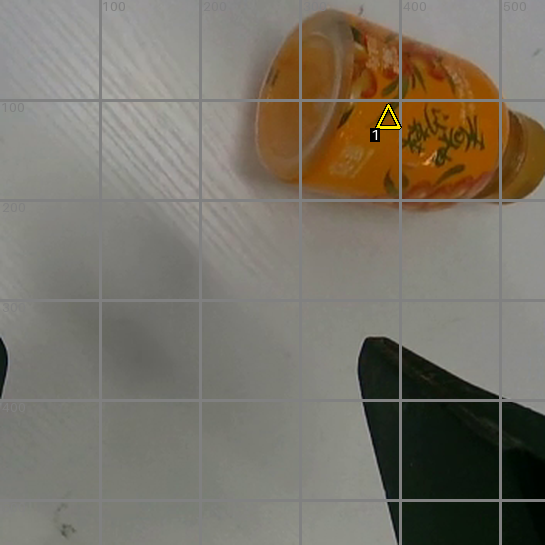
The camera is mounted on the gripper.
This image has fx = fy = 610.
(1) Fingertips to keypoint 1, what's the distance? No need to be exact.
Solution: 108 mm
